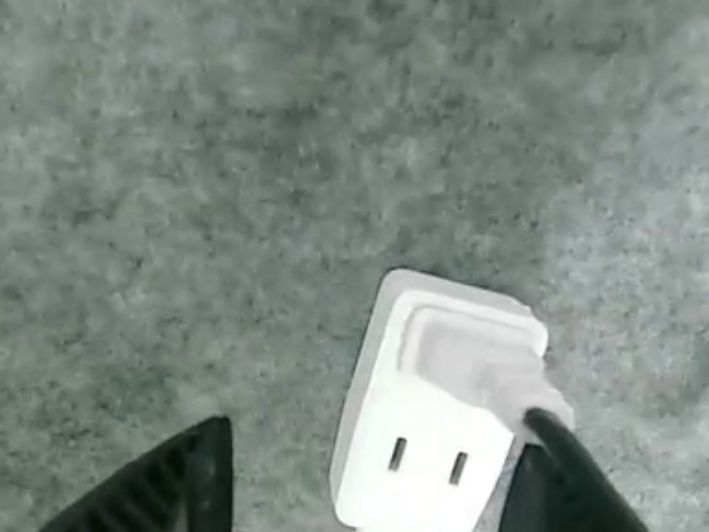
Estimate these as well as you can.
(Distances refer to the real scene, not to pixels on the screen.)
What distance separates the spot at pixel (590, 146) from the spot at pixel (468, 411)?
Roughly 0.056 metres

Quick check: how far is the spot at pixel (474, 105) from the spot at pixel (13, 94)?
Roughly 0.085 metres

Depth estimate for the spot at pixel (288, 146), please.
Roughly 0.158 metres

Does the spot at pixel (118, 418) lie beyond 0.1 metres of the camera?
Yes

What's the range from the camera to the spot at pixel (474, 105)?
Roughly 0.161 metres

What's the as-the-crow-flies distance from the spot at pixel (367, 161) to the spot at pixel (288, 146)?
Roughly 0.015 metres

